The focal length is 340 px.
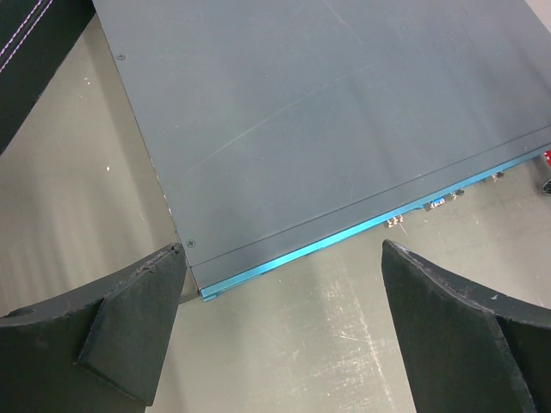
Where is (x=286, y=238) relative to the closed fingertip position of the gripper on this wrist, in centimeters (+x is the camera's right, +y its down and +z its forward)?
(0.3, 0.3, 8.3)

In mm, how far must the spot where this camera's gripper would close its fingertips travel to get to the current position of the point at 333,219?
102

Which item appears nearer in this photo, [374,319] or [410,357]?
[410,357]

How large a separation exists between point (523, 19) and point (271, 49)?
0.30 meters

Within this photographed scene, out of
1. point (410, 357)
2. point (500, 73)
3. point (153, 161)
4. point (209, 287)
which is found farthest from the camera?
point (500, 73)

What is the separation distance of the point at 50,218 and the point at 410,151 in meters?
0.28

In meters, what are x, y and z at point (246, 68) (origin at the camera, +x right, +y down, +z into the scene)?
(-0.027, -0.114, 0.275)

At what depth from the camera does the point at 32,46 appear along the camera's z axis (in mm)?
255

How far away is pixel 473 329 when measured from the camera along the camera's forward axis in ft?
0.25

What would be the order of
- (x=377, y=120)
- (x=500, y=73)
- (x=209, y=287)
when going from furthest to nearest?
(x=500, y=73) → (x=377, y=120) → (x=209, y=287)

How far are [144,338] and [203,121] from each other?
7.05 inches

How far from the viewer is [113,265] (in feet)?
0.80

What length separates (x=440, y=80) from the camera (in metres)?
0.31

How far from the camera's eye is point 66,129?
270 mm

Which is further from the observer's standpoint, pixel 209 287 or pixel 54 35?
pixel 54 35

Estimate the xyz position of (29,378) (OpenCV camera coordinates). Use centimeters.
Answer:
(-4.6, 3.2, 6.2)

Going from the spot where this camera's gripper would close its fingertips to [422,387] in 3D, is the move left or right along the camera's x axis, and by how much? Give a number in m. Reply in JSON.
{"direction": "right", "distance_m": 0.044}

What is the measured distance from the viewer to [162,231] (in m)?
0.26

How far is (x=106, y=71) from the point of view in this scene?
29.5cm

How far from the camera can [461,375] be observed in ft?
0.27

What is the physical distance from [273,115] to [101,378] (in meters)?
0.22

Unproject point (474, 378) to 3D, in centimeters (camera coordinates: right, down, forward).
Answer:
(4.4, 3.9, 7.6)

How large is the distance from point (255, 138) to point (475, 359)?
0.684ft

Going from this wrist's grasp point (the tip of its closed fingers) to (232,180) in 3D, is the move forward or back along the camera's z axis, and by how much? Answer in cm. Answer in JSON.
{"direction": "forward", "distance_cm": 9.0}

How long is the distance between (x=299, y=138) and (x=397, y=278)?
0.522 feet

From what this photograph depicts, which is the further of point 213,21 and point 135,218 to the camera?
point 213,21

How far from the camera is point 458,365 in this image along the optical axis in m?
0.08
